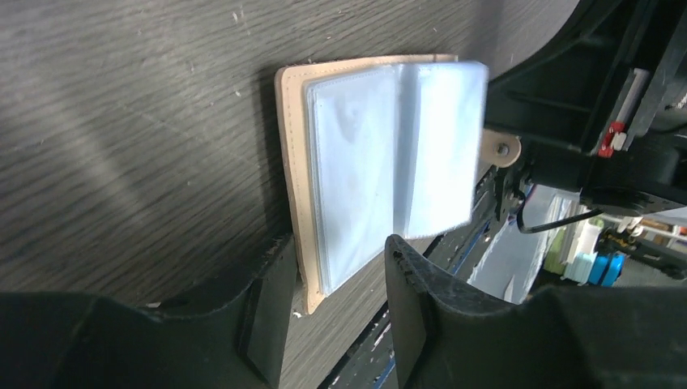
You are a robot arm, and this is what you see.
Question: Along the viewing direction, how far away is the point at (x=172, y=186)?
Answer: 10.6 centimetres

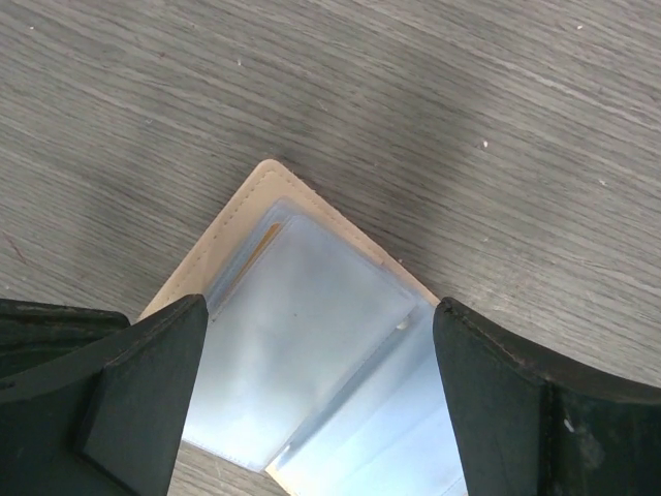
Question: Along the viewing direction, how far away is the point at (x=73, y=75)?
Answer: 17.4 centimetres

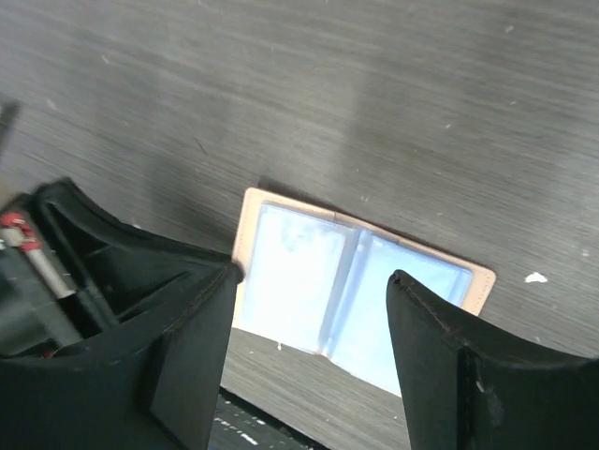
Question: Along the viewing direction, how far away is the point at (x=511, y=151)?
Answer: 20.6 centimetres

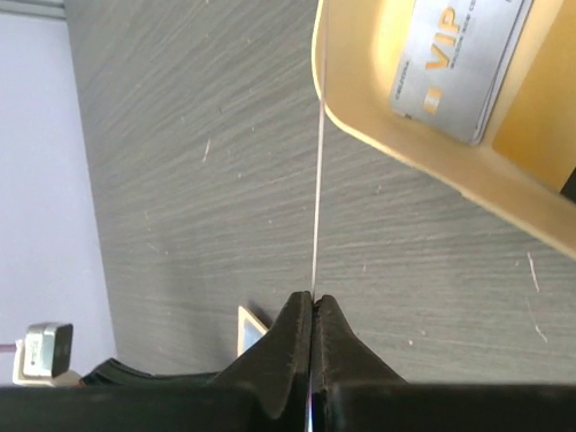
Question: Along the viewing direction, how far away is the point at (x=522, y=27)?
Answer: 18.9 centimetres

